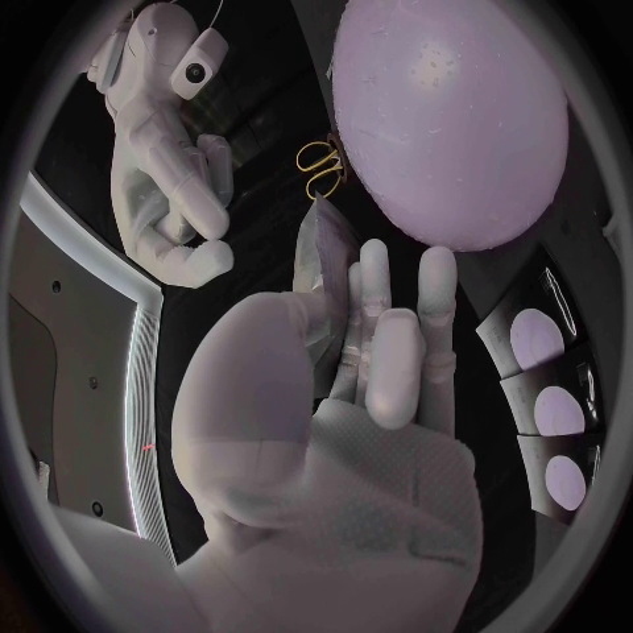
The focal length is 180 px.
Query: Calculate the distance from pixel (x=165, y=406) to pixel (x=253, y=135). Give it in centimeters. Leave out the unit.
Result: 152.4
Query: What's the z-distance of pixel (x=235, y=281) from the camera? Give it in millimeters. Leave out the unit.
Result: 911
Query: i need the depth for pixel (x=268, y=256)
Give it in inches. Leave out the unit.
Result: 33.9
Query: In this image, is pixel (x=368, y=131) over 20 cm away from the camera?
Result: No.
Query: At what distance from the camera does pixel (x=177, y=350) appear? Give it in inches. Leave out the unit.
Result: 39.4
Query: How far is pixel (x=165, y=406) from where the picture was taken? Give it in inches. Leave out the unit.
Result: 36.4
